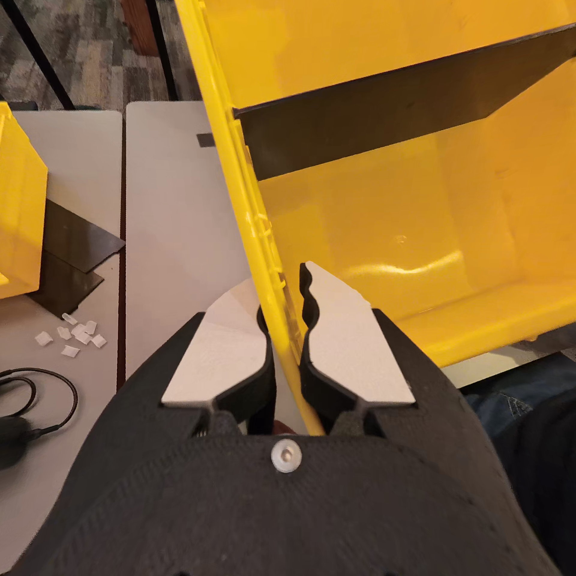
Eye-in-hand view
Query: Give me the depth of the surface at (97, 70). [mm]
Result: 1840 mm
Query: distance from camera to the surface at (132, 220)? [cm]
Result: 40.7 cm
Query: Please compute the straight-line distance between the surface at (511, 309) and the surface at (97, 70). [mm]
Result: 2860 mm
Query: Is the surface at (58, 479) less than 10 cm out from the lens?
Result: nope
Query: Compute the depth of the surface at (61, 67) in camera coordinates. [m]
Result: 1.794 m
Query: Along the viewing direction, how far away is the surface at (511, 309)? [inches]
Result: 6.2 in
